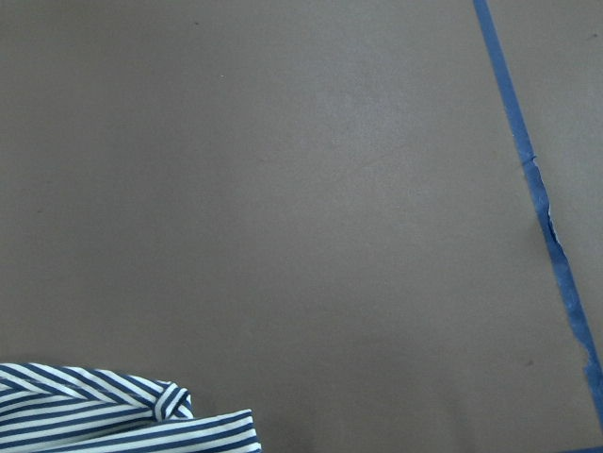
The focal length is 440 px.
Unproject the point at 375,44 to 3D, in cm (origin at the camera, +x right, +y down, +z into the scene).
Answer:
(5.4, -13.3, 32.2)

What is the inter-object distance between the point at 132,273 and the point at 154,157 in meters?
0.081

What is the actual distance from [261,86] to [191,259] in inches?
5.25

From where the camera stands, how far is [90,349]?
262mm

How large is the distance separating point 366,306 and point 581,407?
0.429ft

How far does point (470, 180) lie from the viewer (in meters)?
0.286

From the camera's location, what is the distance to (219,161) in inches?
11.67

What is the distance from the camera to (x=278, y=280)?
27.0cm

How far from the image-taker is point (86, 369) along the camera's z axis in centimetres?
25.7

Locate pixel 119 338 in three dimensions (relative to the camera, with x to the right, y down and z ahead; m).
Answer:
(-0.111, 0.068, 0.263)

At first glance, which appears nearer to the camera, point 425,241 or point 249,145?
point 425,241

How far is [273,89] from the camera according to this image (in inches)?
12.32

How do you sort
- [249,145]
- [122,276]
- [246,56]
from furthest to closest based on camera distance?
1. [246,56]
2. [249,145]
3. [122,276]

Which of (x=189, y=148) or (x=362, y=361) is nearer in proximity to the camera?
(x=362, y=361)

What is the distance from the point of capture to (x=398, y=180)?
288 mm

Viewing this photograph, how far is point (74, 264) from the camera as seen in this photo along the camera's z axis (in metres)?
0.278

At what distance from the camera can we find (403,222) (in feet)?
0.916

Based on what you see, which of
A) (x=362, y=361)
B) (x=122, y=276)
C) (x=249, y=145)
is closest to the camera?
(x=362, y=361)

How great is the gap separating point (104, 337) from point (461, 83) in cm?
29.1

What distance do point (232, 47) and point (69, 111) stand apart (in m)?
0.127

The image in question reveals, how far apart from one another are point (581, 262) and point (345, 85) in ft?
0.631

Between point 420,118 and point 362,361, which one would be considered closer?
point 362,361

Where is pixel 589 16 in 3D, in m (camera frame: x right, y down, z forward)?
(0.214, -0.155, 0.323)
